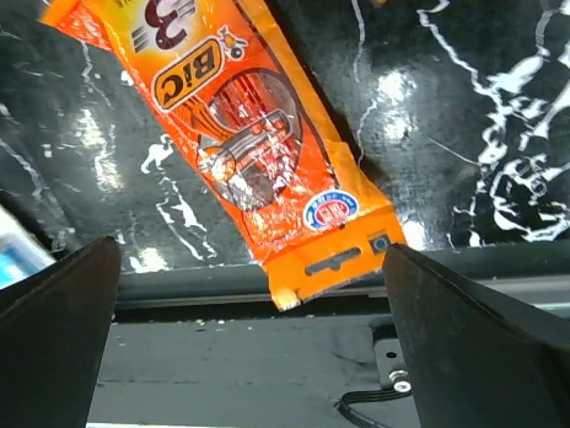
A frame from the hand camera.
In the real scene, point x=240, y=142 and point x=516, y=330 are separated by 14 cm, point to point.
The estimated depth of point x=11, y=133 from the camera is 24 cm.
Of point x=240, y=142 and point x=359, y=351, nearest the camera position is point x=240, y=142.
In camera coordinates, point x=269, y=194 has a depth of 21 cm.
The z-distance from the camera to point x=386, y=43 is 19 cm.
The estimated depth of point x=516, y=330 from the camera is 8 cm.
